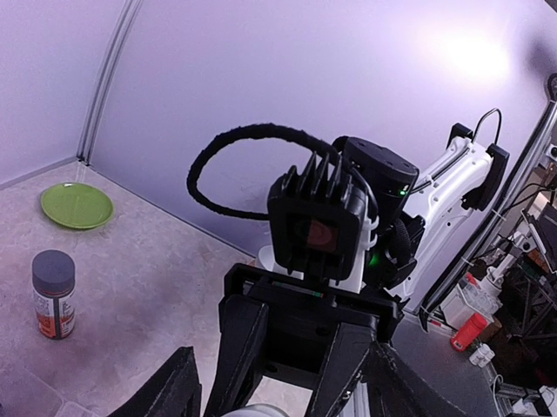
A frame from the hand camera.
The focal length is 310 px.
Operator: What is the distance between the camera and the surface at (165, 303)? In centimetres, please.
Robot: 44.4
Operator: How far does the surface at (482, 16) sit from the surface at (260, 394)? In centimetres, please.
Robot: 85.8
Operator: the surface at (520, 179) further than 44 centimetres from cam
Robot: yes
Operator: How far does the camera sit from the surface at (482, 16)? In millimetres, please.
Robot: 493
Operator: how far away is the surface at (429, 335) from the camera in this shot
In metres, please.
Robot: 0.699
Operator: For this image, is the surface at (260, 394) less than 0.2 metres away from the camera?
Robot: no
